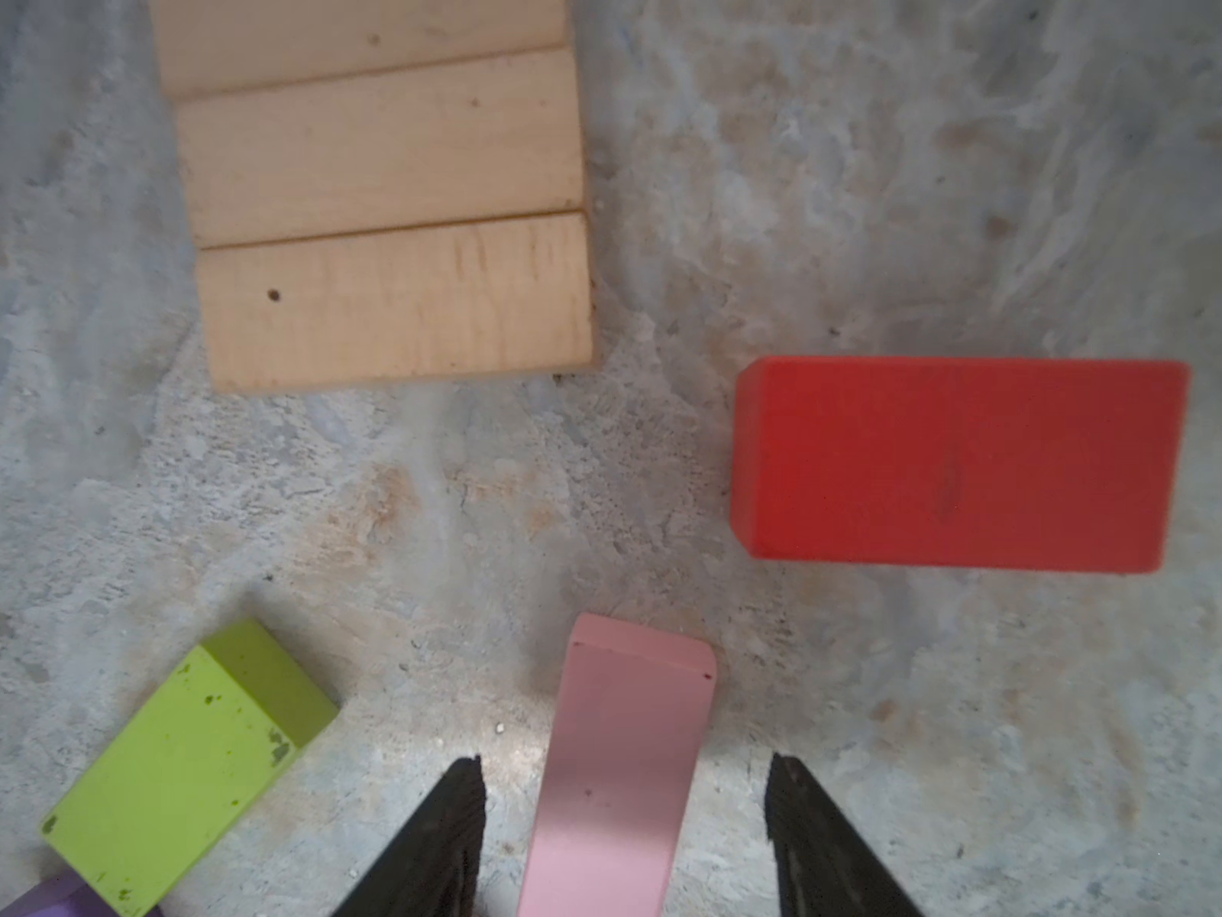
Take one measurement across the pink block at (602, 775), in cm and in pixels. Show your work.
Real size ≈ 2.9 cm
Endpoints: (546, 763), (688, 794)
Apparent size = √((688 − 546)² + (794 − 763)²) = 145 px
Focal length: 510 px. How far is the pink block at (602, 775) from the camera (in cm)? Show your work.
Distance = focal length × real size ÷ apparent size = 510 × 2.9 ÷ 145 = 10.2 cm
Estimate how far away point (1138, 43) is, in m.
0.09
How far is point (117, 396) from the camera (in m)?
0.12
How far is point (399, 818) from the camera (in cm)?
12.4
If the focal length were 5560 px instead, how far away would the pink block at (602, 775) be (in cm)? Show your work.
Distance = focal length × real size ÷ apparent size = 5560 × 2.9 ÷ 145 = 111.2 cm
